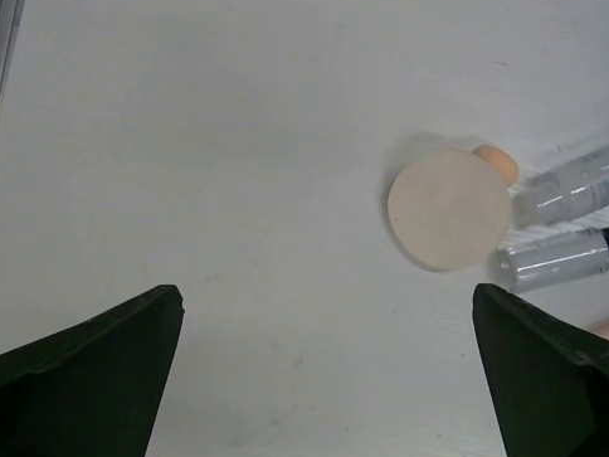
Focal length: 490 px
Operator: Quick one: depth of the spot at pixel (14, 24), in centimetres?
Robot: The depth is 43.3 cm.
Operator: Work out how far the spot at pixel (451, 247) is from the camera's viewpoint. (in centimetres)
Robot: 36.0 cm, roughly.
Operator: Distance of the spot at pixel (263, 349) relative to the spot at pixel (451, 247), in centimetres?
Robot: 16.5 cm or so.
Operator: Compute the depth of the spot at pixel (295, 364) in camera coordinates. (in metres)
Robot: The depth is 0.384 m.
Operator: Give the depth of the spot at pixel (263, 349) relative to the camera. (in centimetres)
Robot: About 38.8 cm.
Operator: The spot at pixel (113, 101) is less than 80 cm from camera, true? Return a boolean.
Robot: True
